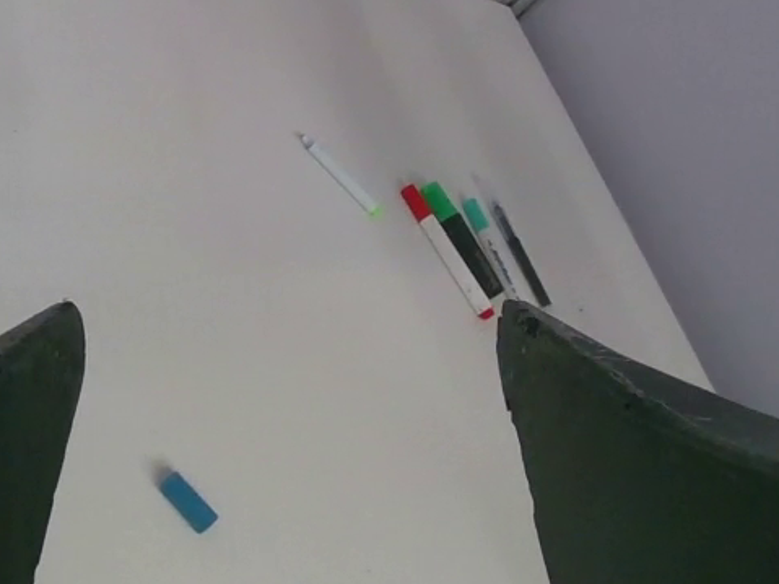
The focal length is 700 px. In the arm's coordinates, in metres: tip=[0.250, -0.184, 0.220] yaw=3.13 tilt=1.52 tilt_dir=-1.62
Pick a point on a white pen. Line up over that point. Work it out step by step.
White pen: pixel (330, 165)
Where the gripper would land: (19, 530)
Offset right in the image ≈ 0.166 m
Offset up in the image ≈ 0.281 m
Image right, in the arm's axes = (cos(yaw), sin(yaw)) = (cos(3.13), sin(3.13)) = (-1.000, 0.012)
Image up, in the arm's axes = (-sin(yaw), cos(yaw)) = (-0.012, -1.000)
Move = offset right · image right + offset up · image up = 0.166 · (-1.000, 0.012) + 0.281 · (-0.012, -1.000) = (-0.169, -0.279) m
Target = tip + move = (0.250, -0.184) + (-0.169, -0.279) = (0.081, -0.463) m
Length of the move = √((-0.169)² + (-0.279)²) = 0.326 m
Lined up before moving (within 0.02 m)? 0.326 ≥ 0.02, so no
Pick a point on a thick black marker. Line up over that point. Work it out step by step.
Thick black marker: pixel (444, 210)
Where the gripper would land: (19, 530)
Offset right in the image ≈ 0.271 m
Offset up in the image ≈ 0.275 m
Image right, in the arm's axes = (cos(yaw), sin(yaw)) = (cos(3.13), sin(3.13)) = (-1.000, 0.012)
Image up, in the arm's axes = (-sin(yaw), cos(yaw)) = (-0.012, -1.000)
Move = offset right · image right + offset up · image up = 0.271 · (-1.000, 0.012) + 0.275 · (-0.012, -1.000) = (-0.274, -0.272) m
Target = tip + move = (0.250, -0.184) + (-0.274, -0.272) = (-0.024, -0.456) m
Length of the move = √((-0.274)² + (-0.272)²) = 0.386 m
Lined up before moving (within 0.02 m)? 0.386 ≥ 0.02, so no
